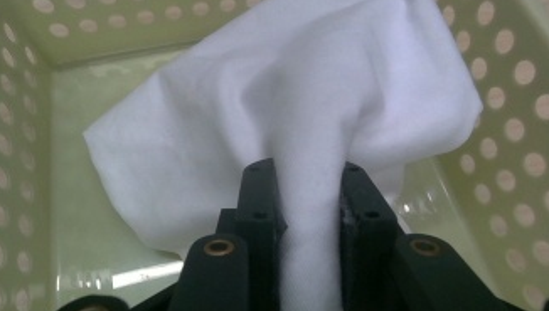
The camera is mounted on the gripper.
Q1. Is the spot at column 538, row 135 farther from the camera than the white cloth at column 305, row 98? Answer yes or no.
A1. Yes.

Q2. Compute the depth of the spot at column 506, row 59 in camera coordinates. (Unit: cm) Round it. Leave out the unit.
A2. 14

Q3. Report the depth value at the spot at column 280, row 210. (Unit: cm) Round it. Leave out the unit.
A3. 9

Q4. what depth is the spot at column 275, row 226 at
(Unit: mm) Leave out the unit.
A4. 79

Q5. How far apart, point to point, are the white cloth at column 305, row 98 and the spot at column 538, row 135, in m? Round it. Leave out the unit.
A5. 0.09

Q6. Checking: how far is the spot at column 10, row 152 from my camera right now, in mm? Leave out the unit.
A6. 147

